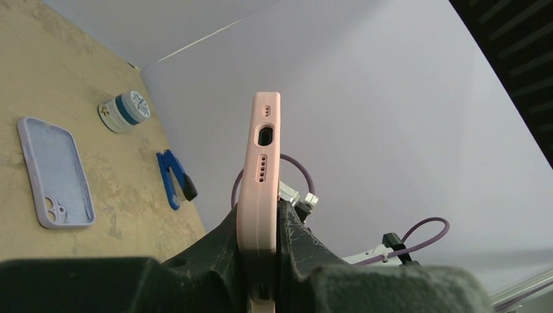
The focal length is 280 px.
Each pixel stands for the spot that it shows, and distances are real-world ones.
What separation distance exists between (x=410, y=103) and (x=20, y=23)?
852mm

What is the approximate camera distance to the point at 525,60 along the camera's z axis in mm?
2253

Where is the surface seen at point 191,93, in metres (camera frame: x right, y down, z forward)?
(-0.270, -0.198, 0.846)

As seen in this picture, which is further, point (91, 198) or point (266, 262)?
point (91, 198)

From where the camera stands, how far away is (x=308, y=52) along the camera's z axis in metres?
0.830

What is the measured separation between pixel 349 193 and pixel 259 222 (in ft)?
2.365

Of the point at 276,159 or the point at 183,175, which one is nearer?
the point at 276,159

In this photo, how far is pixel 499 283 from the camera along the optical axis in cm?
71.9

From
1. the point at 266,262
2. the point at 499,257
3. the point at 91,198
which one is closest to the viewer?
the point at 266,262

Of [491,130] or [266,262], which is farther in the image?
[491,130]

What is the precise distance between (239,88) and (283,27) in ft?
0.756

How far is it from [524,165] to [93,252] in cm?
98.2

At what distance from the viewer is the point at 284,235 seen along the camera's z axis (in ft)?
0.307

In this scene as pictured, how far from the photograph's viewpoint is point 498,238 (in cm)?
73.0

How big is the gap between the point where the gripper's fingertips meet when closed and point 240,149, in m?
0.677

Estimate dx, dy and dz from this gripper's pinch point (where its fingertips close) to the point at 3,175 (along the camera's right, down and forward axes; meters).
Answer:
(-0.293, -0.007, 0.153)

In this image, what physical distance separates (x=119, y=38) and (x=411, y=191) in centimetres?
86.7

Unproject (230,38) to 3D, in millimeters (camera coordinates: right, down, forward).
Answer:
(-154, -372, 858)

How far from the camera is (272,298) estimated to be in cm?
10.2

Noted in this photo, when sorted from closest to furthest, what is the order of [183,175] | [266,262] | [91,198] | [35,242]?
[266,262], [35,242], [91,198], [183,175]

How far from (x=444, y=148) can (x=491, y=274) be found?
0.347 m

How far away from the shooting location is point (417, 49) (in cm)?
80.3

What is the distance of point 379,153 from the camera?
2.558 ft

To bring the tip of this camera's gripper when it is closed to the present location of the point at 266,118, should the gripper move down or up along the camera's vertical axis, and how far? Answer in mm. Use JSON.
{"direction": "up", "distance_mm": 41}

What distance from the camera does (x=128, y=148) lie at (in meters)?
0.575

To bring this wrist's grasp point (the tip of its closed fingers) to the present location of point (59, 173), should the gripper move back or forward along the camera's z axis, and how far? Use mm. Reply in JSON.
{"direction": "forward", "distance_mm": 221}

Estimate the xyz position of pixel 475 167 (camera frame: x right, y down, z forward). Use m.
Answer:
(0.527, 0.022, 0.753)
